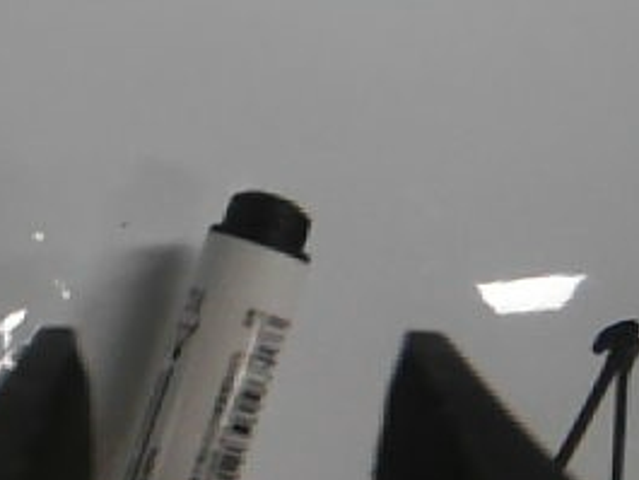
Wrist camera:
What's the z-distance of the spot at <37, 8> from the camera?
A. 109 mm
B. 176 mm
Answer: B
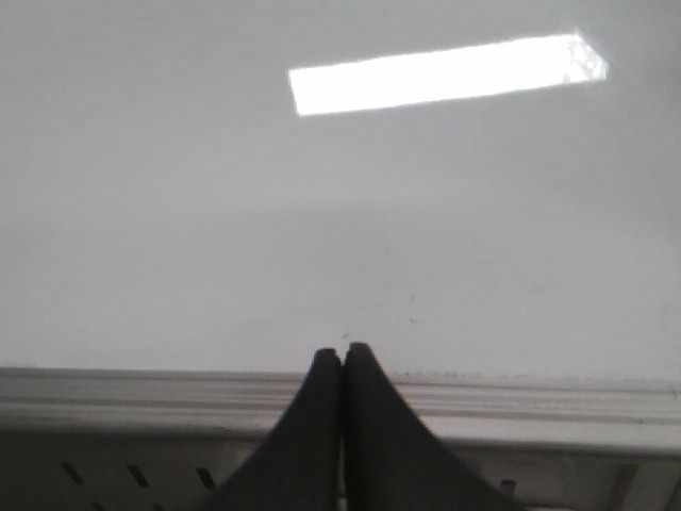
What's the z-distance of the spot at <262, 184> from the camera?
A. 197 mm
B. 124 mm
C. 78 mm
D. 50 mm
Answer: A
